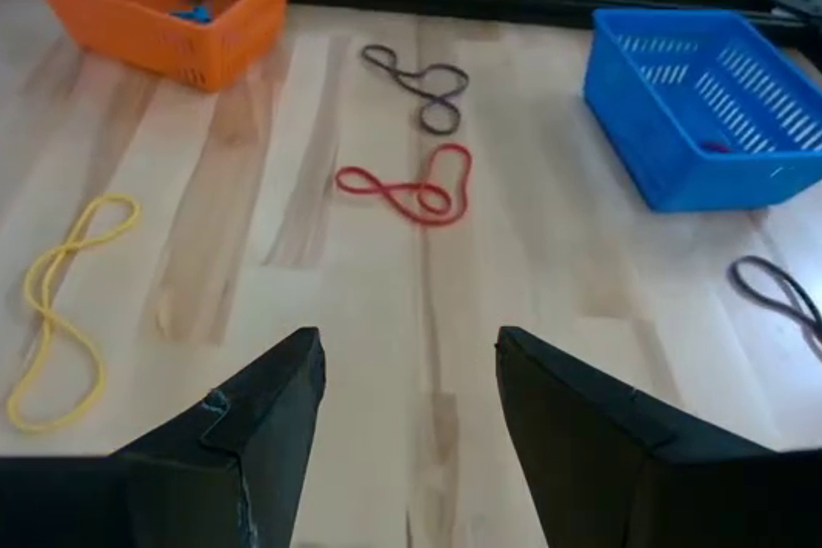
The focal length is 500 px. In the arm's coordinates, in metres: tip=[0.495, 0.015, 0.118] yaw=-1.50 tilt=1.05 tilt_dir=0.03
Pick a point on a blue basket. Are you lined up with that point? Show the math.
Blue basket: at (698, 93)
Where the gripper would land, going straight down: (380, 503)
Offset right in the picture ≈ 0.245 m
Offset up in the picture ≈ 0.289 m
Picture right, in the arm's axes = (cos(yaw), sin(yaw)) = (cos(-1.50), sin(-1.50)) = (0.071, -0.997)
Picture up, in the arm's axes = (-sin(yaw), cos(yaw)) = (0.997, 0.071)
Move = offset right × picture right + offset up × picture up = 0.245 × (0.071, -0.997) + 0.289 × (0.997, 0.071) = (0.306, -0.224) m
Goal = tip + move = (0.495, 0.015) + (0.306, -0.224) = (0.801, -0.209) m
Length of the move = √(0.306² + (-0.224)²) = 0.379 m
Lined up (within 0.02 m)? 0.379 ≥ 0.02, so no
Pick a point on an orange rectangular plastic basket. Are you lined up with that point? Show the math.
Orange rectangular plastic basket: at (122, 25)
Where the gripper would land, going straight down: (380, 503)
Offset right in the picture ≈ -0.172 m
Offset up in the picture ≈ 0.278 m
Picture right, in the arm's axes = (cos(yaw), sin(yaw)) = (cos(-1.50), sin(-1.50)) = (0.071, -0.997)
Picture up, in the arm's axes = (-sin(yaw), cos(yaw)) = (0.997, 0.071)
Move = offset right × picture right + offset up × picture up = -0.172 × (0.071, -0.997) + 0.278 × (0.997, 0.071) = (0.265, 0.191) m
Goal = tip + move = (0.495, 0.015) + (0.265, 0.191) = (0.760, 0.206) m
Length of the move = √(0.265² + 0.191²) = 0.327 m
Lined up (within 0.02 m)? 0.327 ≥ 0.02, so no
